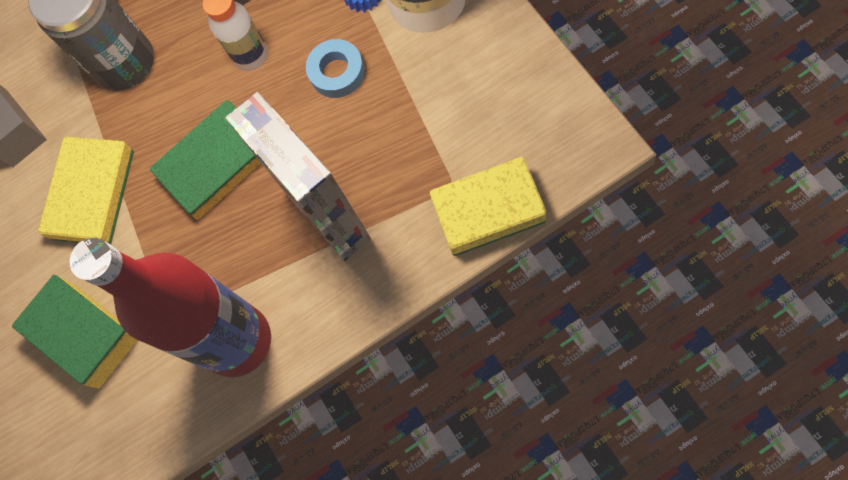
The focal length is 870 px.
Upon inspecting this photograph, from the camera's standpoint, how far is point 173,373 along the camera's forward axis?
2.906 feet

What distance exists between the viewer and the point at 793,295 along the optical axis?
170.4 centimetres

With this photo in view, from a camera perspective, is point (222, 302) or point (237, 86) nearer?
point (222, 302)

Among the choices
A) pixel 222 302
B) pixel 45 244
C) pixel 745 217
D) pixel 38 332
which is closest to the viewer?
pixel 222 302

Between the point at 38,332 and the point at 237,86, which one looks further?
the point at 237,86

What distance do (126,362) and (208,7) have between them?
371 millimetres

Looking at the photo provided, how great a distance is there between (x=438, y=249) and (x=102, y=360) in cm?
35.0

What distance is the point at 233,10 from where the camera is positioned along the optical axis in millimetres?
890

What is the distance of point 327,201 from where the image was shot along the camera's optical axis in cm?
76.2

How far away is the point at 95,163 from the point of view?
938 millimetres

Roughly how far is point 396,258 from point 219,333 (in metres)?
0.212

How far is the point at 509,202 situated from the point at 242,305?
10.85 inches

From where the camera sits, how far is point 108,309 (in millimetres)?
915

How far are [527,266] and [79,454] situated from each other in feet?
3.551

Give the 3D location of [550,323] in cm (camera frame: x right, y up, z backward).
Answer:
(25.3, -16.7, -174.8)

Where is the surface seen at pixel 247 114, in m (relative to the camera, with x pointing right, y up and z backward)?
(-0.152, 0.108, -0.752)

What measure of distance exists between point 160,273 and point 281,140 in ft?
0.502

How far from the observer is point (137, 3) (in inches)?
40.32

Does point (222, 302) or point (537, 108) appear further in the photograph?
point (537, 108)

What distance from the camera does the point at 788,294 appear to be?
1.705 m

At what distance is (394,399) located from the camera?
5.716 ft

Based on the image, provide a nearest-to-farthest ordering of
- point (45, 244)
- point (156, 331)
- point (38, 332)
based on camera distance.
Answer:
point (156, 331), point (38, 332), point (45, 244)

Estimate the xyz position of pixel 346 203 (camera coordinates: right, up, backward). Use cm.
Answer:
(-7.0, 3.3, -79.2)
